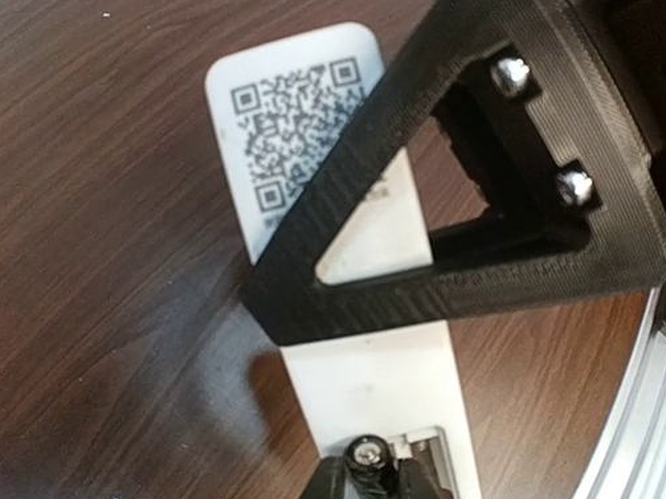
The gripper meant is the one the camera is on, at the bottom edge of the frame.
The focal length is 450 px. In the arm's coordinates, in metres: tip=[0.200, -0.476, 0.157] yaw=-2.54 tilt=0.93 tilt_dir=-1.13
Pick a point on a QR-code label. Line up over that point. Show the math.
QR-code label: pixel (294, 113)
Where the gripper would land: (371, 476)
Error right in the picture ≈ -0.025 m
Error up in the picture ≈ 0.063 m
Picture right, in the arm's axes = (cos(yaw), sin(yaw)) = (cos(-2.54), sin(-2.54)) = (-0.824, -0.566)
Picture up, in the arm's axes = (-sin(yaw), cos(yaw)) = (0.566, -0.824)
Move = error right × picture right + error up × picture up = -0.025 × (-0.824, -0.566) + 0.063 × (0.566, -0.824) = (0.056, -0.038) m
New position = tip + move = (0.200, -0.476) + (0.056, -0.038) = (0.256, -0.514) m
Length of the move = √(0.056² + (-0.038)²) = 0.068 m
Lined up to begin with (within 0.02 m)? 0.068 ≥ 0.02, so no
